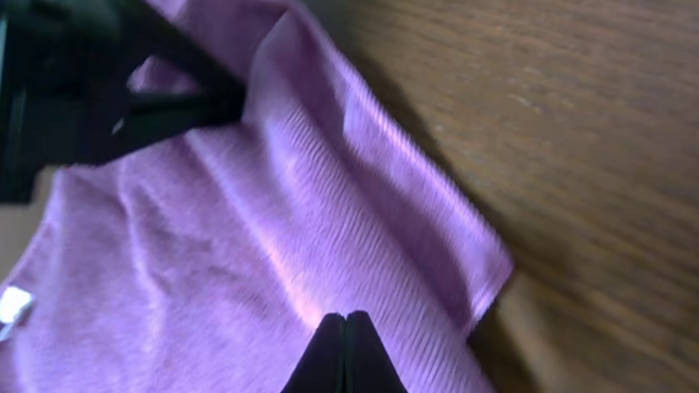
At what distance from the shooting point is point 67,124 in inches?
4.83

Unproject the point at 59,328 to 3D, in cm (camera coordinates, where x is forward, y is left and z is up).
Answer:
(22.2, 16.6, -7.6)

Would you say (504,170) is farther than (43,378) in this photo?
No

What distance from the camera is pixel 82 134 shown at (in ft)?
0.434

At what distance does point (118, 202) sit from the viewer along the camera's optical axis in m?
0.217

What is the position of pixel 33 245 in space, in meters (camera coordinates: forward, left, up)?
(0.241, 0.197, -0.030)

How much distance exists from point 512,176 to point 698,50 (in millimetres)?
72

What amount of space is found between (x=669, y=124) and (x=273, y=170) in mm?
148

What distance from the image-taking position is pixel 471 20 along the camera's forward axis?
0.166 m

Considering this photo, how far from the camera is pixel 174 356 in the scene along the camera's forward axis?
0.188 meters

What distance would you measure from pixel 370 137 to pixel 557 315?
96 mm

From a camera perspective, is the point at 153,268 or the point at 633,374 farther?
the point at 153,268

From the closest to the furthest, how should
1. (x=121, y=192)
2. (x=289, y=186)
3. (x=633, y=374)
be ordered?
(x=633, y=374) → (x=289, y=186) → (x=121, y=192)

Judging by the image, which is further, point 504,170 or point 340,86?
point 340,86

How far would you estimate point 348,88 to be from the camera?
0.579 ft

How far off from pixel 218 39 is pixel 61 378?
7.97 inches

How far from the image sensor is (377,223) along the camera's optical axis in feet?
0.512

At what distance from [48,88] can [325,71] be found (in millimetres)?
108

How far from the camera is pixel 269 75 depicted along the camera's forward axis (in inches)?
7.27

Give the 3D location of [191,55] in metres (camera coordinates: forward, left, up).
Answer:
(0.163, 0.065, 0.058)

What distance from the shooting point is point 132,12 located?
13.9 centimetres

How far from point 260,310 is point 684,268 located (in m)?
0.155

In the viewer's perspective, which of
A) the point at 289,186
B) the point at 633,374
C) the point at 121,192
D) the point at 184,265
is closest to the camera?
the point at 633,374
